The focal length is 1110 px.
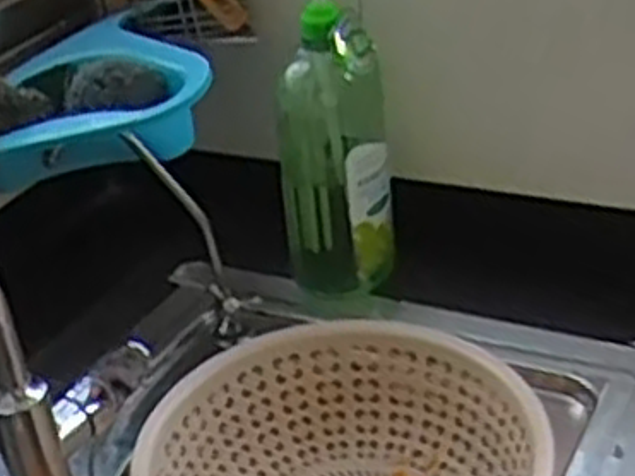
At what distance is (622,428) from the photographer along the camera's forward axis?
834 mm

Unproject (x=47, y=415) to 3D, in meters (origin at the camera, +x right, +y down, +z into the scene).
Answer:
(-0.182, 0.119, 0.736)

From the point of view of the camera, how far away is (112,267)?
1445 mm

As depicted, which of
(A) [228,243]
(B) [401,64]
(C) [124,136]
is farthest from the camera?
(B) [401,64]

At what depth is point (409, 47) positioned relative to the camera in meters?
1.330

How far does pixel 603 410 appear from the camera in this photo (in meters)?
0.853

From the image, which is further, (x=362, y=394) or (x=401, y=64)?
(x=401, y=64)

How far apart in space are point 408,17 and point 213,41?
0.279 m

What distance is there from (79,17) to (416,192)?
1.377 ft

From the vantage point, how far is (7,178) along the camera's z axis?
95.9 centimetres

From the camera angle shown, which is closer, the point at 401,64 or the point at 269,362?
the point at 269,362

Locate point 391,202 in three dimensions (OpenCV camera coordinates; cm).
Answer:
(6.9, -3.3, 103.6)

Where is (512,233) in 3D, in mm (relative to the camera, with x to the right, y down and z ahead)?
(182, -4, 1037)

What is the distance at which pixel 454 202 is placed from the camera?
1059 mm

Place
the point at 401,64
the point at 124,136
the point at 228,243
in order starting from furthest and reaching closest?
the point at 401,64 > the point at 228,243 > the point at 124,136

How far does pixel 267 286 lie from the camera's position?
1.093 m

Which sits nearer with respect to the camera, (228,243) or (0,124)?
(0,124)

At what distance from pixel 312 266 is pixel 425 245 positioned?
10.9cm

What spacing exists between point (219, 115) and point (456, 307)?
327 mm

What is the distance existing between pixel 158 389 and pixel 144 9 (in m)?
0.371

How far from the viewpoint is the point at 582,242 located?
3.321 feet

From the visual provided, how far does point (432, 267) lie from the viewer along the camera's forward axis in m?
1.048

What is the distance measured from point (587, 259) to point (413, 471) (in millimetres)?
256
